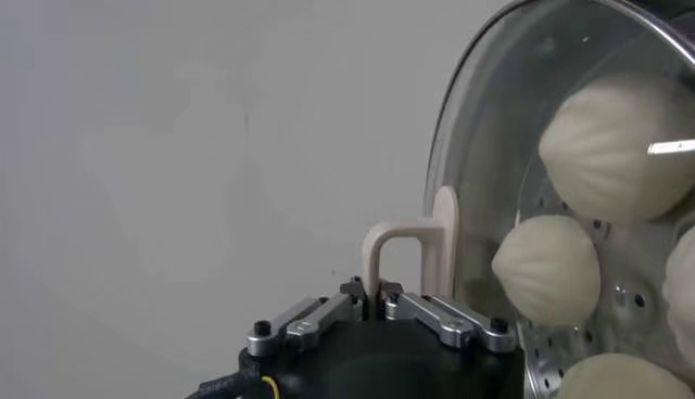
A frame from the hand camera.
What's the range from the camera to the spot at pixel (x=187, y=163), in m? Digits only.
0.533

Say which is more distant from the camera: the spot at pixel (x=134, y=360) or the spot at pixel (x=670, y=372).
spot at pixel (x=134, y=360)

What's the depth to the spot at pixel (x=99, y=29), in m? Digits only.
0.524

